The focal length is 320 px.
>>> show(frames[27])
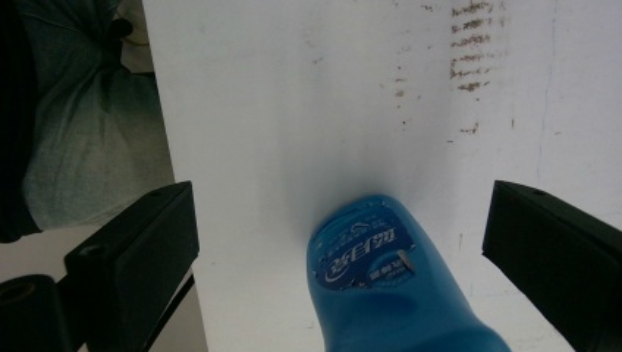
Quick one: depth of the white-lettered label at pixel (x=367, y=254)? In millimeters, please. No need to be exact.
approximately 191 mm
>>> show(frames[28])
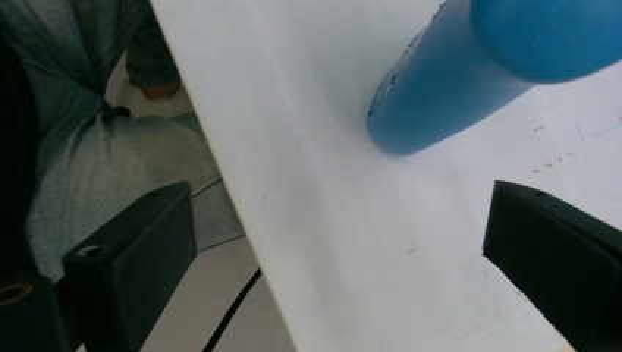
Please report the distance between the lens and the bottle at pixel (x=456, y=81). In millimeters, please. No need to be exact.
approximately 117 mm
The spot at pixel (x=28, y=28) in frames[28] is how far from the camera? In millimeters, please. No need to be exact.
approximately 354 mm
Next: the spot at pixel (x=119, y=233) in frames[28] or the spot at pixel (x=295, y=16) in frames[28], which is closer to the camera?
the spot at pixel (x=119, y=233) in frames[28]
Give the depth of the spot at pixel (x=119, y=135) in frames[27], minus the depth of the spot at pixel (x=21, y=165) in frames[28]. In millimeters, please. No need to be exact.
75 mm
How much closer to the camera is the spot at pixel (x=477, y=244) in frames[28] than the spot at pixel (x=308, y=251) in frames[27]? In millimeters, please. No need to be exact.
38 mm
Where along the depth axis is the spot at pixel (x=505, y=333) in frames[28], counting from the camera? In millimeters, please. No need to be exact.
approximately 218 mm
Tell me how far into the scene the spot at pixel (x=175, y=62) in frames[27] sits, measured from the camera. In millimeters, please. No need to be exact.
approximately 240 mm
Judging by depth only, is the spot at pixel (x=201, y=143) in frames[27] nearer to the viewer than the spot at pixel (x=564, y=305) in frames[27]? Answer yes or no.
no
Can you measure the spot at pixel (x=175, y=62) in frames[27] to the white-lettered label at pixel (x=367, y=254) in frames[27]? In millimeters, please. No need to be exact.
approximately 197 mm
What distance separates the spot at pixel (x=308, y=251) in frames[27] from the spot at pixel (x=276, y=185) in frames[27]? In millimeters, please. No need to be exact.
approximately 61 mm
